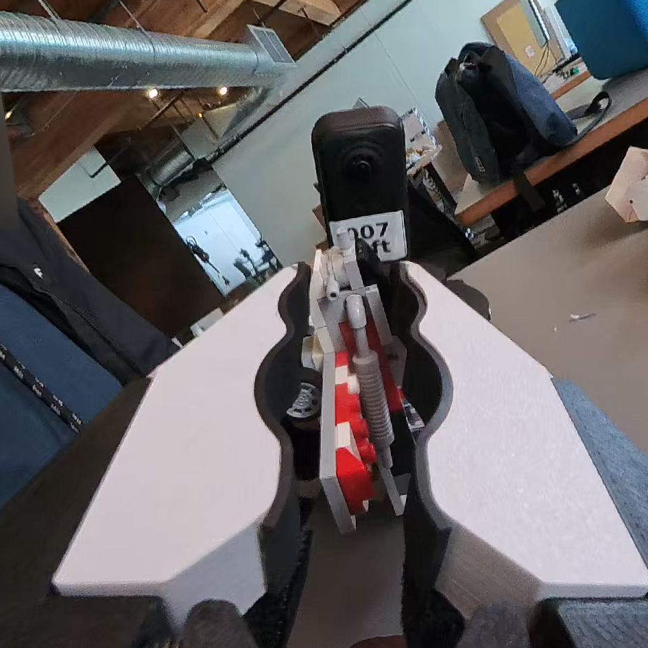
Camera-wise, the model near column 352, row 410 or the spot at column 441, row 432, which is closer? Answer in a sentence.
The spot at column 441, row 432 is closer to the camera.
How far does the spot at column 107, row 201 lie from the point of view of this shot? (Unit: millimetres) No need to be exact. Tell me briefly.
2529 mm from the camera.
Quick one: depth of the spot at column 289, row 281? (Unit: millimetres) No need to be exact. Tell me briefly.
123 mm from the camera.
